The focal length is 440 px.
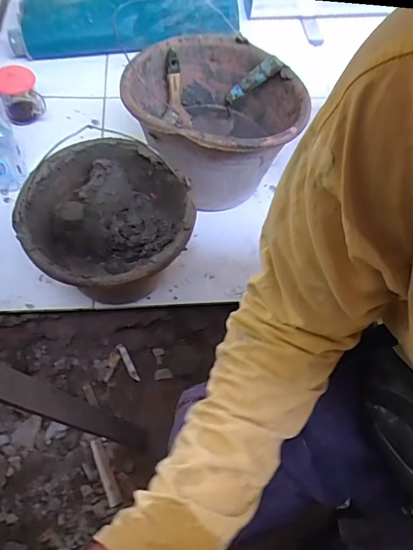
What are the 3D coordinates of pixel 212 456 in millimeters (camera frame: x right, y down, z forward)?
(4, 140, 343)

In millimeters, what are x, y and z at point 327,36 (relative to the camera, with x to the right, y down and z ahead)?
(301, -596, 1105)

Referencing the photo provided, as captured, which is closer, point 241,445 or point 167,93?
point 241,445

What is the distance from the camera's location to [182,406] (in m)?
0.514

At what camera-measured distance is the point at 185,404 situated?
514mm

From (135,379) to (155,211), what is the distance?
1.009ft

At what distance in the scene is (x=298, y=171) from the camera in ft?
0.882

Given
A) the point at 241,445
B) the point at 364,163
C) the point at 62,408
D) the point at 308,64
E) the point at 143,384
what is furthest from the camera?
the point at 308,64

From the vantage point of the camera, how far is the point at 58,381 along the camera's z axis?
77.8 cm

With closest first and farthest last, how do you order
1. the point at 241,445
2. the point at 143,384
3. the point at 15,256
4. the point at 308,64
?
the point at 241,445
the point at 15,256
the point at 143,384
the point at 308,64

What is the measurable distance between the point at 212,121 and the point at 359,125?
63.4 centimetres

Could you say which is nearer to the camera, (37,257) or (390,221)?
(390,221)

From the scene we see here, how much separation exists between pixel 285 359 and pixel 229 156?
0.368 meters

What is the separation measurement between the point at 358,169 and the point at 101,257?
50.4cm

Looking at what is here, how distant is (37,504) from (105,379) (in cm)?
21.9

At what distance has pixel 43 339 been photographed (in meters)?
0.806

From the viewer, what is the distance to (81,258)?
66.0 cm

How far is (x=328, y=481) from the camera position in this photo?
0.444m

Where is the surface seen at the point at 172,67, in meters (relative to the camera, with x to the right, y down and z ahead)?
(-0.058, -0.354, 0.756)

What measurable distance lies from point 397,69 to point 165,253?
0.405 meters

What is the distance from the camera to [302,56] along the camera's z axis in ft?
3.596

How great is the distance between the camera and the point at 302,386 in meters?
0.380

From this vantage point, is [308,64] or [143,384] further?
[308,64]
